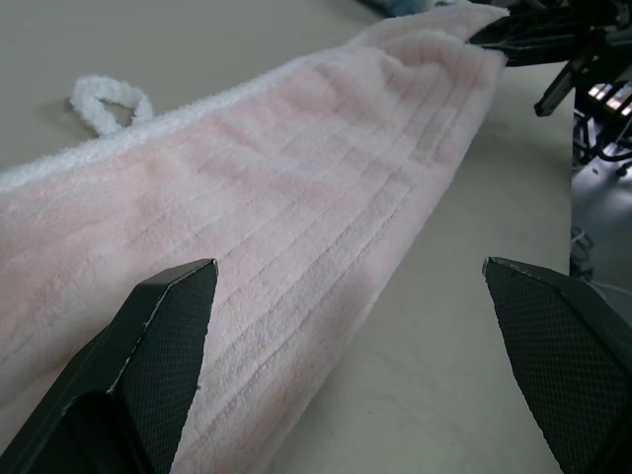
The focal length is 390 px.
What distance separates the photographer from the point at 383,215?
0.561ft

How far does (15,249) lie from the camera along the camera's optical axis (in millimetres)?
103

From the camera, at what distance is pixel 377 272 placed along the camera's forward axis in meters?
0.154

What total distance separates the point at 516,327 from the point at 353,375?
0.194 feet

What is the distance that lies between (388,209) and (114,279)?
0.113m

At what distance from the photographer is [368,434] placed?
119 millimetres

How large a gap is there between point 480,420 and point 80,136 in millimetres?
185

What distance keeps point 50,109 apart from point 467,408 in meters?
0.200

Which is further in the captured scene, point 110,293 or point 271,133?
point 271,133

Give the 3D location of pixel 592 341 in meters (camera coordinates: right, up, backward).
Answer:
(0.045, -0.017, -0.063)

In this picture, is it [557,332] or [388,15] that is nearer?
[557,332]

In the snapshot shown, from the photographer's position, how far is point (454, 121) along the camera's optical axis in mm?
220

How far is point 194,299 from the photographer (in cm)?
8.5

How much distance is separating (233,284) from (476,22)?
0.250m

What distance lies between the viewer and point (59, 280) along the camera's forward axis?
0.333 feet

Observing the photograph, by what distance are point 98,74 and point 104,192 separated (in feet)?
0.308

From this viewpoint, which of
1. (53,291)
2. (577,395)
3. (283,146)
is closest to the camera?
(577,395)

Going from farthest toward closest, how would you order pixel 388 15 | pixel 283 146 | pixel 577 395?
pixel 388 15 → pixel 283 146 → pixel 577 395

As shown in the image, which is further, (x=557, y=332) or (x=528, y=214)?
(x=528, y=214)

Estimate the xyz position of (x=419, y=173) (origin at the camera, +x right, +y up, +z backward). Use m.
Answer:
(0.051, 0.033, -0.194)

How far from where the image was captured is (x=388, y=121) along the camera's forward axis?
0.214m

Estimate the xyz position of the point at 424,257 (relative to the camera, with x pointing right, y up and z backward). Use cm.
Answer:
(4.7, -0.8, -17.3)

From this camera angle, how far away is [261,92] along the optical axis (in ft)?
0.630
